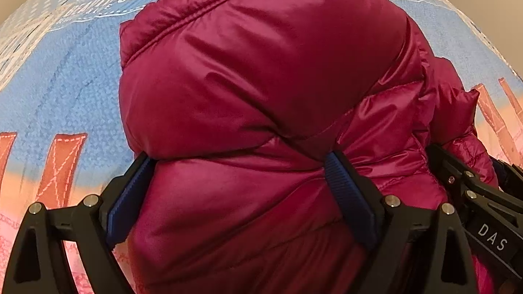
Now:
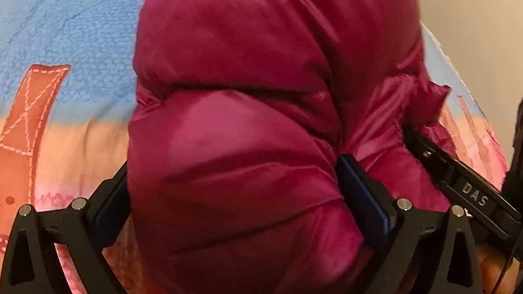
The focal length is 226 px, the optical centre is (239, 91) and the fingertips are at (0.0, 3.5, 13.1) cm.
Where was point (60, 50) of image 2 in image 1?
[78, 118]
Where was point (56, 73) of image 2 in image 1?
[76, 141]
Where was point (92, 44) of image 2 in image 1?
[104, 111]
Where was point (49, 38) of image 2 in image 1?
[68, 108]
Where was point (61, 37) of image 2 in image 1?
[78, 106]
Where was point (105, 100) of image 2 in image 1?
[116, 165]
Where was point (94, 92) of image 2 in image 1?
[108, 157]
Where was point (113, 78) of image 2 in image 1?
[123, 143]
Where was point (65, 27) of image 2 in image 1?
[81, 96]
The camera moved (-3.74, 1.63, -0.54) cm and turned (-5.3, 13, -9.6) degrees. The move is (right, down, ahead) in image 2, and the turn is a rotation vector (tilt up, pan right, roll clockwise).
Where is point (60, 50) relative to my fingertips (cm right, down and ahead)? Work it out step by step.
Match in image 1: (78, 118)
Lens distortion: large, but it mostly cancels out here
With the camera's turn undone = (78, 118) rotated by (5.3, -13, 9.6) degrees = (-17, 62)
Parallax in x = -17 - 60 = -77 px
Pixels from centre = -17 - 239 = -256 px
Depth = (focal length * move right - pixels from centre * move ahead) / parallax = (226 * (-3.74) - (-256) * (-0.54)) / (-77) = (-845.24 - 138.24) / (-77) = -983.48 / (-77) = 12.8 cm
Right of the camera: about -13.4 cm
Down from the camera: about -3.1 cm
Offset = (right, down, depth) - fingertips = (-13.4, -3.1, 12.8) - (0.0, 3.5, 13.1) = (-13.4, -6.6, -0.3) cm
Between the fingers? no
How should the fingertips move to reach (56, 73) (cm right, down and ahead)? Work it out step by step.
Match in image 1: (76, 141)
Lens distortion: too large to triangulate
Depth by eye: about 11.6 cm
Right of the camera: about -12.5 cm
Down from the camera: about -1.2 cm
Offset = (right, down, depth) - fingertips = (-12.5, -1.2, 11.6) - (0.0, 3.5, 13.1) = (-12.5, -4.7, -1.5) cm
Between the fingers? no
